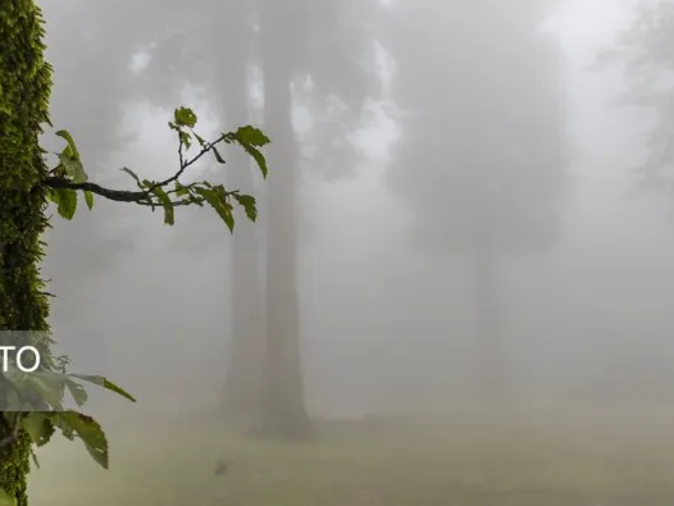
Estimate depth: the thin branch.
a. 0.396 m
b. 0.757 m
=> b
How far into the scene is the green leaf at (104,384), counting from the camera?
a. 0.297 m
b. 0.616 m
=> b
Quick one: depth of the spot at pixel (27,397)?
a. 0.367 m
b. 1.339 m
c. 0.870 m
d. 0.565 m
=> d
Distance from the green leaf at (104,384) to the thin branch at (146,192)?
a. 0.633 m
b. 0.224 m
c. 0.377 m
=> b
